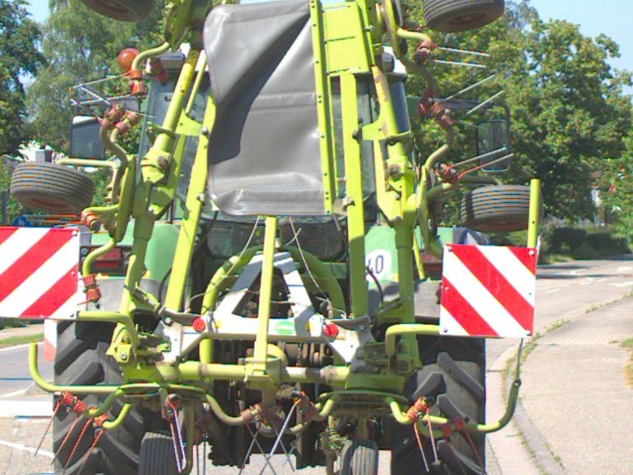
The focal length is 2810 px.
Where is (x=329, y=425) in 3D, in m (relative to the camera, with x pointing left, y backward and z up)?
(-0.06, -12.74, -0.85)

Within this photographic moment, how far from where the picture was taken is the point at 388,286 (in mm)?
13214

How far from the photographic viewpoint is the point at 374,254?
518 inches

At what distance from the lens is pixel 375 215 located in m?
13.2

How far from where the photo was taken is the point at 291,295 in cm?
1307

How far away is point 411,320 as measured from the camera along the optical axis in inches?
514

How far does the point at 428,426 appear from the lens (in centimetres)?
1301

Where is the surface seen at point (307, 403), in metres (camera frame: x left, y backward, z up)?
(0.05, -14.79, -0.87)

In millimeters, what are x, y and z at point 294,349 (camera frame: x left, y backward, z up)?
(105, -13166, -520)

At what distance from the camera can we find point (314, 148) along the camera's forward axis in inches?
491

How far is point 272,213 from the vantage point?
12416 mm

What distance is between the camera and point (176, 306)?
13.4 metres
